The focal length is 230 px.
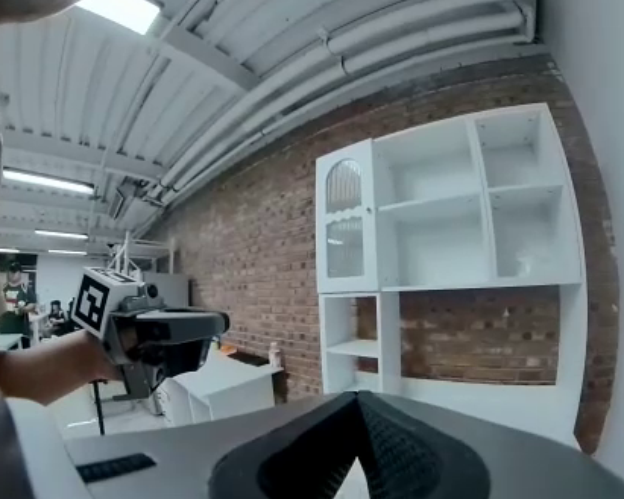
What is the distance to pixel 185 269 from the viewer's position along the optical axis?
264.4 cm

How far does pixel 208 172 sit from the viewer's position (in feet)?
7.214

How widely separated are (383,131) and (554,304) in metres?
1.283

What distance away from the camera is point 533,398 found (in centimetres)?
54.1

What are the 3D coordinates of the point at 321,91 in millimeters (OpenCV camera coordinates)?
(25, -1033, 1384)

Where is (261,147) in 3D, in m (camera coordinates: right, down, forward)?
(-0.447, -0.877, 1.961)

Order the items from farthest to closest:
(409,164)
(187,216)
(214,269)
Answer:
(187,216) > (214,269) > (409,164)

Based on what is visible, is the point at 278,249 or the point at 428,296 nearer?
the point at 428,296

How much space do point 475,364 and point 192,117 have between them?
2793mm

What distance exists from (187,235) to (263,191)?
1.414m

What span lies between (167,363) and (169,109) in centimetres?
236.0

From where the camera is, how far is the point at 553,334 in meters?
0.600

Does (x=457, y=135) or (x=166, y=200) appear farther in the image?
(x=166, y=200)

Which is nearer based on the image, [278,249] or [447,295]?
[447,295]

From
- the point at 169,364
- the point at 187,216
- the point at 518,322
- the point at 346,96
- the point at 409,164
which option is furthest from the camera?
the point at 187,216

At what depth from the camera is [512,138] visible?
710 mm

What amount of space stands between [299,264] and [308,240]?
0.563 feet

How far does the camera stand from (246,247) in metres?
1.909

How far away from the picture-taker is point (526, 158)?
71.2 cm

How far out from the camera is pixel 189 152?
6.292ft

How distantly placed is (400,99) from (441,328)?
52.84 inches

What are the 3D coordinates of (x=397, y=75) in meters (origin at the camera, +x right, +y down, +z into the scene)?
(0.470, -1.097, 1.197)

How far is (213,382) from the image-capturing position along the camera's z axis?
125.8cm
